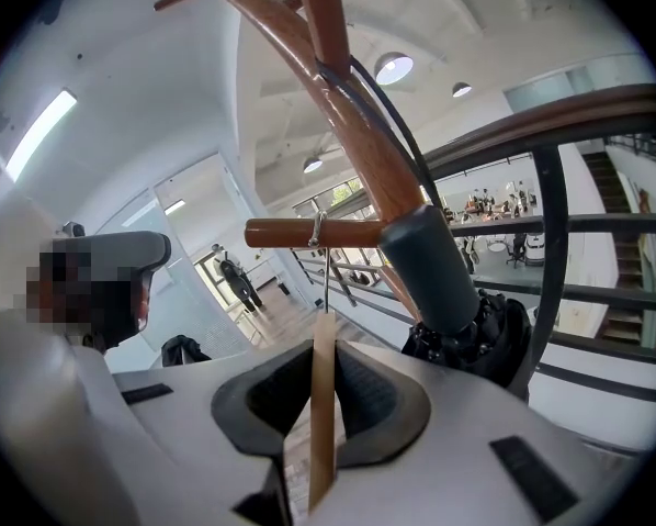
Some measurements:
Which is closer to the camera if you compare the spot at pixel (425, 284) and the spot at pixel (215, 132)? the spot at pixel (425, 284)
Tell me if the spot at pixel (270, 131) is farther away than the spot at pixel (382, 186). yes
What distance separates the spot at pixel (421, 261) from the camera? roughly 8 centimetres
From the viewpoint of this shot, is the spot at pixel (296, 127) under 200 centimetres away? no
What distance is the spot at pixel (364, 309) from the camera at? roughly 143 centimetres
